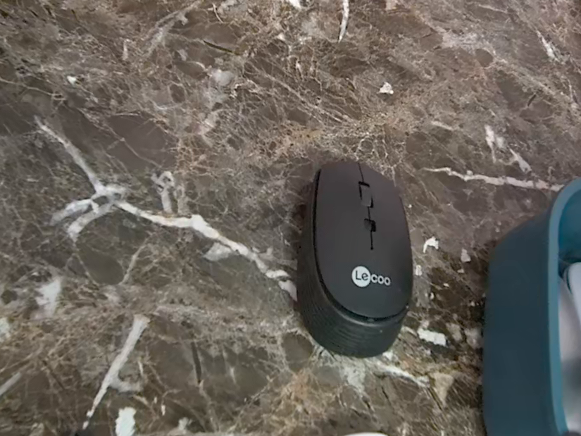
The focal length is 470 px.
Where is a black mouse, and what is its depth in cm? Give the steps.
Pixel: (355, 260)
Edges: (347, 354), (365, 166)
Size in pixels = √((365 - 347)² + (354 - 166)²) = 189 px
True size ≈ 9.4 cm
Depth = focal length × true size / size in pixels = 470 × 9.4 / 189 = 23.4 cm
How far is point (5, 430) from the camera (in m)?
0.180
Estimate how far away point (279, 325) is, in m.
0.234
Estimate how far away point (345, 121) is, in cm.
29.3
